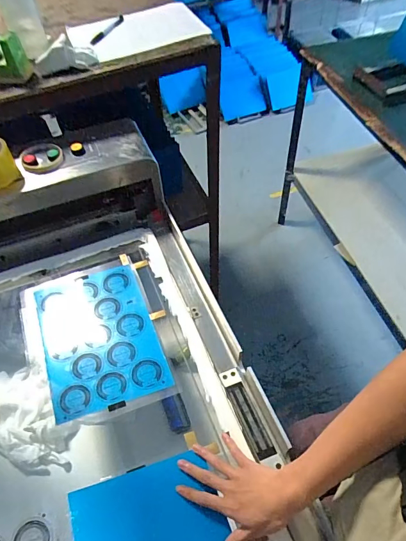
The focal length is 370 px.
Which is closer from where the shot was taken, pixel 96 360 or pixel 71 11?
pixel 96 360

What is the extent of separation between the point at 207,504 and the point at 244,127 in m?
2.635

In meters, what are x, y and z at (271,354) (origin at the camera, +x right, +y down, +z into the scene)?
(0.297, 0.371, 1.586)

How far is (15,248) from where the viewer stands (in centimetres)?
89.0

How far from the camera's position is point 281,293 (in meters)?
1.828

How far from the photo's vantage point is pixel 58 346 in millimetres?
683

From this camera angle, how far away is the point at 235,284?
5.985 ft

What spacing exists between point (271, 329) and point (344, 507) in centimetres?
124.8

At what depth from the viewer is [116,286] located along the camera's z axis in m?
0.774

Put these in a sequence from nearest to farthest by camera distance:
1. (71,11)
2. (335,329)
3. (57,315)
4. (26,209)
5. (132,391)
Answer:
(132,391) < (57,315) < (26,209) < (71,11) < (335,329)

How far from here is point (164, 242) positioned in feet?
2.800

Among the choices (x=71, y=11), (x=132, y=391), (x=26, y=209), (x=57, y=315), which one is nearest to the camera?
(x=132, y=391)

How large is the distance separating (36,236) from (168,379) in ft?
1.589

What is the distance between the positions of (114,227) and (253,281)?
3.417 feet

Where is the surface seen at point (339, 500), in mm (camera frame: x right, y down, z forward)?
(180, 303, 450)

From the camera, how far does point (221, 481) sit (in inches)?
19.45

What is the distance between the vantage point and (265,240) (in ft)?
6.776

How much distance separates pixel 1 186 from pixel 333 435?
747 millimetres

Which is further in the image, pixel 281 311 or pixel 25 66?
pixel 281 311

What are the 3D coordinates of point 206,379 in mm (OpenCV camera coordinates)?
(6, 192, 628)

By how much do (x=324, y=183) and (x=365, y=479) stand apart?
5.533 feet

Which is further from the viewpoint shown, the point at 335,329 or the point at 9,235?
the point at 335,329

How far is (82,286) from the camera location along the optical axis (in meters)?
0.777
